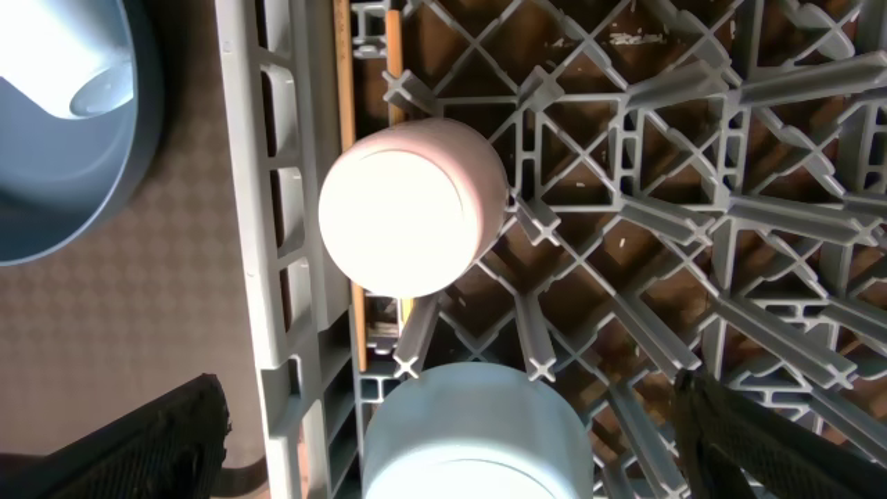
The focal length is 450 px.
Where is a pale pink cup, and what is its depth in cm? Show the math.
Position in the image: (413, 208)
Endpoints: (377, 131), (452, 281)
Apparent size = √((452 − 377)² + (281 − 131)²) = 168 px
Real size ≈ 5.6 cm
Depth = focal length × real size / apparent size = 450 × 5.6 / 168 = 15.0 cm
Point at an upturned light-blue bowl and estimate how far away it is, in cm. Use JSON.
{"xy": [471, 437], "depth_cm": 18.4}
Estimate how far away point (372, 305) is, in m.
0.266
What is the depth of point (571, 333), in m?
0.259
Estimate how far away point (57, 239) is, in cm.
23.8
